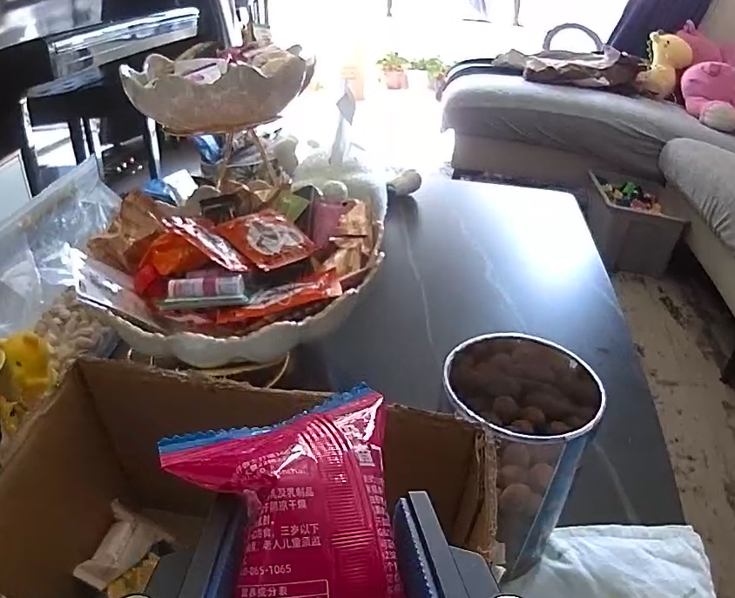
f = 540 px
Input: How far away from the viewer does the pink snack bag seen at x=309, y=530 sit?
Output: approx. 9.0 cm
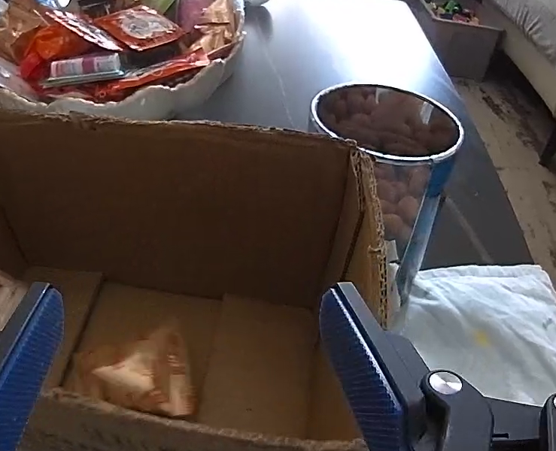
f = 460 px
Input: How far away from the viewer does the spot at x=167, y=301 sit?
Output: approx. 31.8 cm
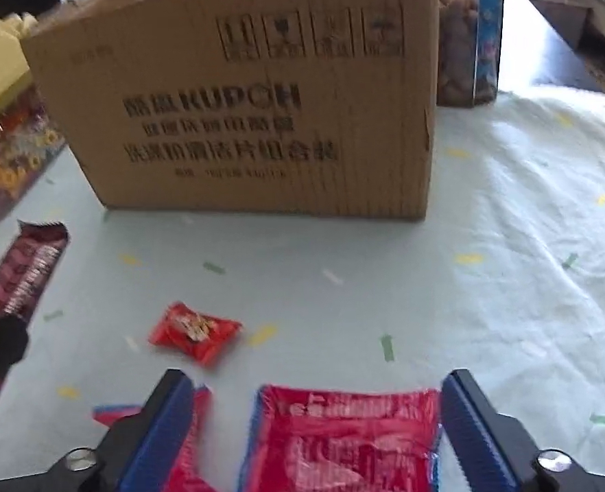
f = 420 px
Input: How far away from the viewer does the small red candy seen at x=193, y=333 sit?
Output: approx. 19.7 cm
